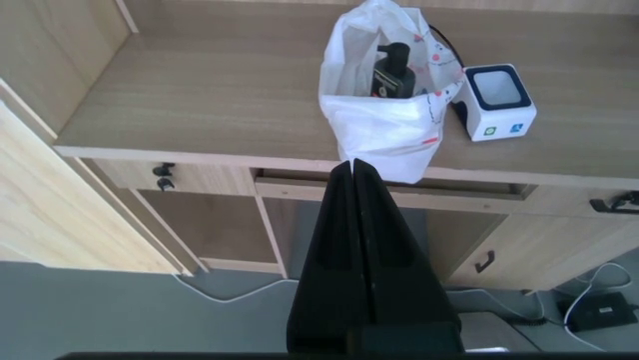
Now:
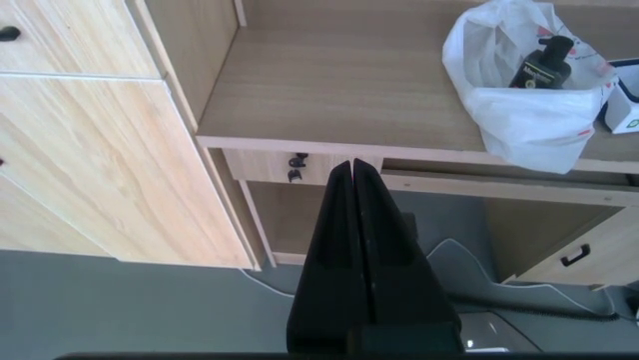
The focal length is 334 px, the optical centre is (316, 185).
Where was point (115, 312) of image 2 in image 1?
[41, 319]
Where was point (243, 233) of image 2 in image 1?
[154, 240]
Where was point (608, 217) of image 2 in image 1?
[499, 224]
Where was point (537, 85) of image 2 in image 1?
[387, 92]
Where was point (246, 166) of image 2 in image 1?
[122, 175]
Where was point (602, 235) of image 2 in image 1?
[501, 242]
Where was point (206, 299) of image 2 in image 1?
[135, 305]
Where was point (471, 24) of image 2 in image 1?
[353, 29]
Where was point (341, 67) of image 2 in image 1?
[220, 74]
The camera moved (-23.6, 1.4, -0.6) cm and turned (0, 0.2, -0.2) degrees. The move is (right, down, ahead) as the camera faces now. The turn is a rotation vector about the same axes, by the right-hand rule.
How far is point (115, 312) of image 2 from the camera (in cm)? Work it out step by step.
Same point in image 1: (41, 319)
Lens distortion: small
Corrected for the turn = (41, 319) rotated by (0, -0.2, 0.2) degrees = (39, 318)
Disparity in x = 39 - 115 = -76 px
Pixels from centre = 39 - 316 = -277 px
Depth = (focal length × move right - pixels from centre × move ahead) / disparity = (334 × (-23.6) - (-277) × (-0.6)) / (-76) = (-7882.4 - 166.2) / (-76) = -8048.6 / (-76) = 105.9 cm
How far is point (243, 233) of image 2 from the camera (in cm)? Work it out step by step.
Same point in image 1: (154, 240)
Lens distortion: small
Corrected for the turn = (154, 240) rotated by (0, -0.2, 0.2) degrees = (152, 240)
Disparity in x = 152 - 243 = -91 px
Pixels from centre = 152 - 316 = -164 px
Depth = (focal length × move right - pixels from centre × move ahead) / disparity = (334 × (-23.6) - (-164) × (-0.6)) / (-91) = (-7882.4 - 98.4) / (-91) = -7980.8 / (-91) = 87.7 cm
